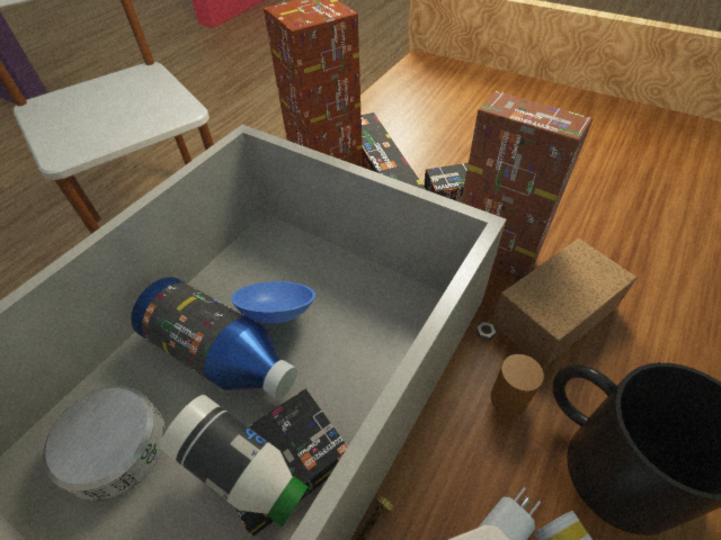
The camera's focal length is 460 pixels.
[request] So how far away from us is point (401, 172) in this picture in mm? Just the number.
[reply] 566
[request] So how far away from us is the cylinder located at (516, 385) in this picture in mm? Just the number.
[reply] 366
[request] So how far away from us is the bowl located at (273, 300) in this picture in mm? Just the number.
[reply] 467
